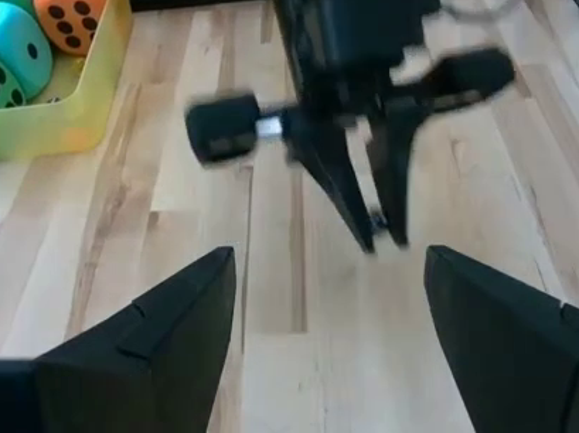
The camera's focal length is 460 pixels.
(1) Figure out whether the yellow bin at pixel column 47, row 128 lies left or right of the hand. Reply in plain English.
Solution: That's left.
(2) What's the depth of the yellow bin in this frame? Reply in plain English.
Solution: Depth: 41.2 cm.
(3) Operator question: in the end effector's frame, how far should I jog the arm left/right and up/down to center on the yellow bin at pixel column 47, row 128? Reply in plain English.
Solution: The gripper should go 23.1 cm to the left and 3.9 cm down.
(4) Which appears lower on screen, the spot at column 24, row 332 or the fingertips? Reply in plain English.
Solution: The spot at column 24, row 332 is lower in the picture.
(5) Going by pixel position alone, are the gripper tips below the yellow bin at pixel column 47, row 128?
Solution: Yes.
